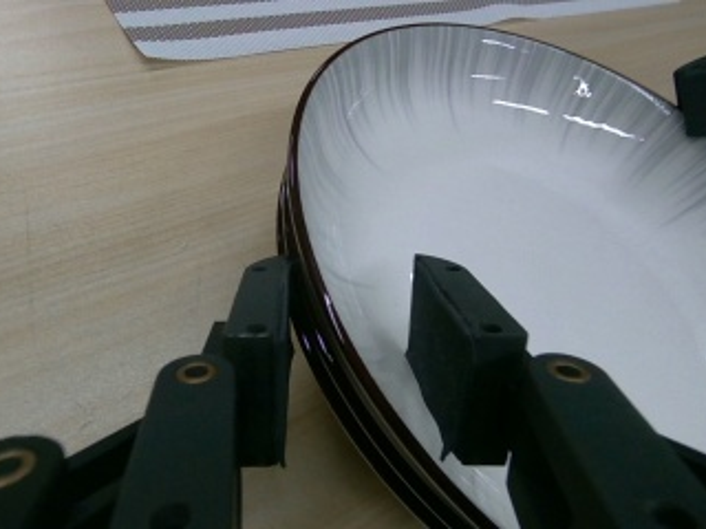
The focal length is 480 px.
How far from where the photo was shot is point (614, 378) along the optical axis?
0.517 ft

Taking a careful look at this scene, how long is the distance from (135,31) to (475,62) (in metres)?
0.137

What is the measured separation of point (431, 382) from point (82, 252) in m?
0.108

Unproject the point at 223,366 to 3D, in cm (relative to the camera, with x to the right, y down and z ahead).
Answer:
(-1.8, 1.4, 6.6)

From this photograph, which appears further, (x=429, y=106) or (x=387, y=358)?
(x=429, y=106)

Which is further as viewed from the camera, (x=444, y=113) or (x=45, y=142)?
(x=444, y=113)

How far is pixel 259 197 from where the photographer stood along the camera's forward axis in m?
0.166

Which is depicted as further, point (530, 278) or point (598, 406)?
point (530, 278)

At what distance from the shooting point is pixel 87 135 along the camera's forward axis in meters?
0.157

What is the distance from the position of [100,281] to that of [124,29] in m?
0.120

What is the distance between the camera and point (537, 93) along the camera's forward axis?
18.9 cm

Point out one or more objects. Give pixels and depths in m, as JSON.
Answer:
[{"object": "white plate", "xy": [532, 221], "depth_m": 0.177}]

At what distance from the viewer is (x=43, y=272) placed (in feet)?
0.417

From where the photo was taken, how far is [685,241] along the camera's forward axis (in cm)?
18.6

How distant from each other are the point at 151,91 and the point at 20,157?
5.4 centimetres

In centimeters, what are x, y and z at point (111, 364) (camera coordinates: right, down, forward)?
(-6.3, 2.6, 12.0)

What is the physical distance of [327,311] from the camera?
0.272ft

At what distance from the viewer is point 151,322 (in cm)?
13.0
